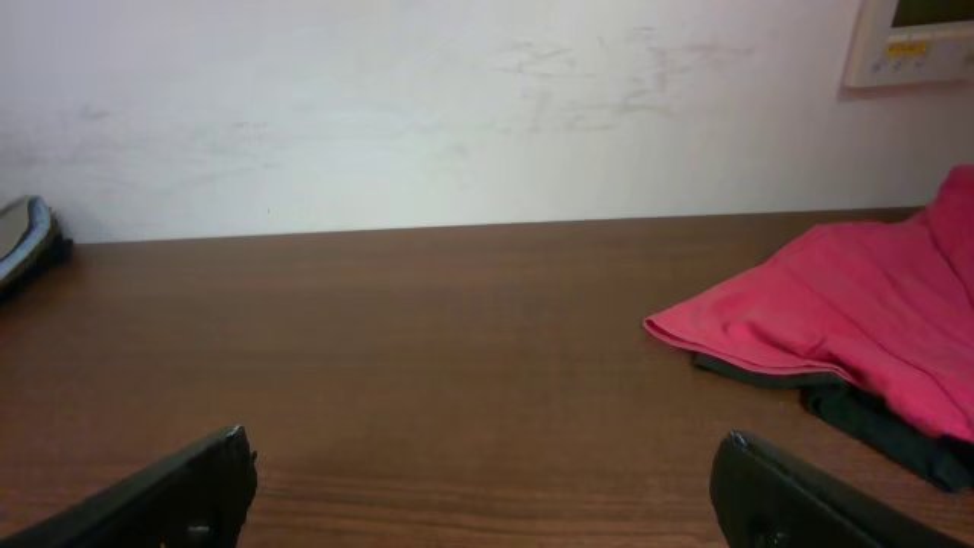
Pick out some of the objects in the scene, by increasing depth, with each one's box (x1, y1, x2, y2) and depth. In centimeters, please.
black cloth: [694, 353, 974, 492], 26.8 cm
red cloth: [645, 166, 974, 441], 37.4 cm
white wall control panel: [845, 0, 974, 88], 49.8 cm

